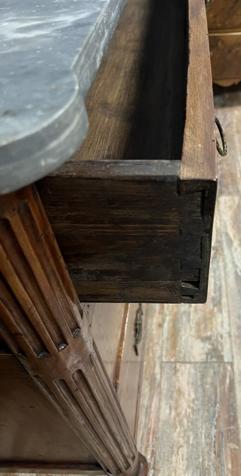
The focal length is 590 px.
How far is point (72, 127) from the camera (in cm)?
37.8
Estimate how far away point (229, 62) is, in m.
1.21
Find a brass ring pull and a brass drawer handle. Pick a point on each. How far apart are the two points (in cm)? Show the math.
Brass ring pull: at (223, 139), depth ~ 55.1 cm
Brass drawer handle: at (138, 328), depth ~ 83.5 cm
Offset across the image ~ 23.1 cm
Depth offset = 83.5 - 55.1 = 28.4 cm
Total distance = sqrt(offset across the image**2 + depth offset**2) = sqrt(23.1**2 + 28.4**2) = 36.6 cm
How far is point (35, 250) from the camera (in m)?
0.45
